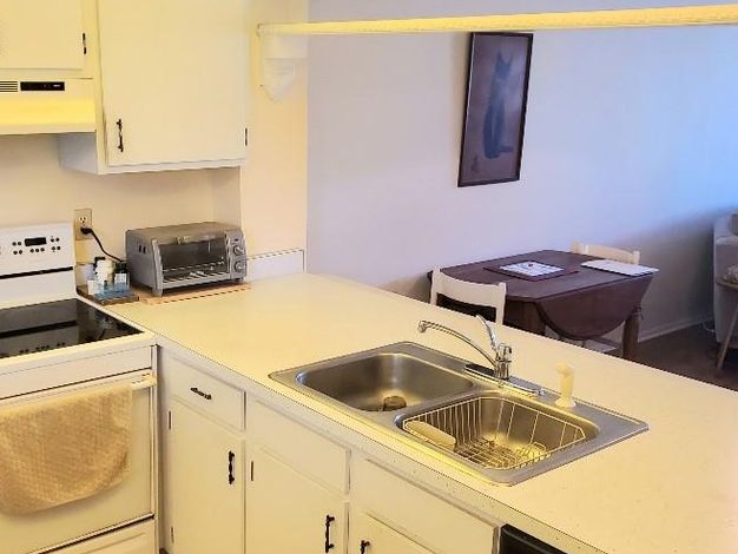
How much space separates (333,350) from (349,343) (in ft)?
0.28

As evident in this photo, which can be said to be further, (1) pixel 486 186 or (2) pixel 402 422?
(1) pixel 486 186

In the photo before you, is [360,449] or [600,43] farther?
[600,43]

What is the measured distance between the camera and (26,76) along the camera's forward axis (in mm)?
2618

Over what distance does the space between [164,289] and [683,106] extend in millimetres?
4140

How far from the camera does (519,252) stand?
5.01 meters

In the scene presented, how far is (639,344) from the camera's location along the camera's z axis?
589cm

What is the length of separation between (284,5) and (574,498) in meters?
2.23

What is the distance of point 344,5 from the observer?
3.72 metres

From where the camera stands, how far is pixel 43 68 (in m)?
2.64

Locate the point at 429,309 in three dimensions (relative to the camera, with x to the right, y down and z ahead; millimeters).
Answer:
(209, 114, 3024)

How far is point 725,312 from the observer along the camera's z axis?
5666 millimetres

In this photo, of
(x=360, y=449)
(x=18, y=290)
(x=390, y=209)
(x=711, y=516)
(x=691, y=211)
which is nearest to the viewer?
(x=711, y=516)

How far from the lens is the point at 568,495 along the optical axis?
1700 mm

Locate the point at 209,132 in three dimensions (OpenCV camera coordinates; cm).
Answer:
(-57, -51, 304)

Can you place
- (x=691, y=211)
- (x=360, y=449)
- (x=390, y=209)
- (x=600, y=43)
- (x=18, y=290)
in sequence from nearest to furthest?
(x=360, y=449) → (x=18, y=290) → (x=390, y=209) → (x=600, y=43) → (x=691, y=211)

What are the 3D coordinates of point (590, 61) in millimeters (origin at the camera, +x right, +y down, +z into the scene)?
(1260, -1230, 5129)

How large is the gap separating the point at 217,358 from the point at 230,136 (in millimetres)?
1003

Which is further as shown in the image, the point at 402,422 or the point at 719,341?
the point at 719,341

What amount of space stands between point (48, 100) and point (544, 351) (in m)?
1.71

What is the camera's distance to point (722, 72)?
6.14 metres

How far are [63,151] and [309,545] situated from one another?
5.47 feet

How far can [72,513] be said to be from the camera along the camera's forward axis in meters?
2.57
